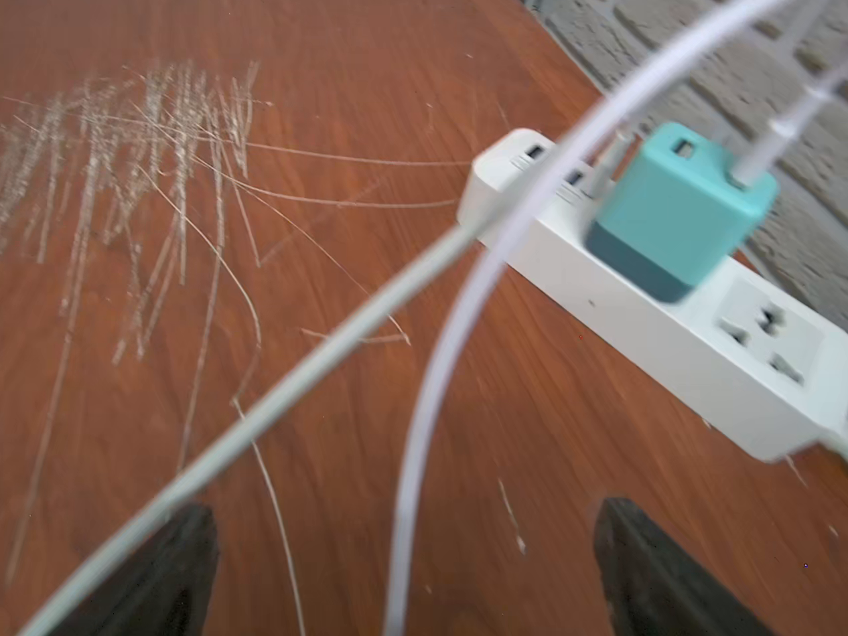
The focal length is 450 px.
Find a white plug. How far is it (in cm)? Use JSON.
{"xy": [738, 349], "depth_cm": 16.6}
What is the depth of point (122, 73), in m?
0.278
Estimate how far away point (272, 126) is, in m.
0.264
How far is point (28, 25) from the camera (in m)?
0.298
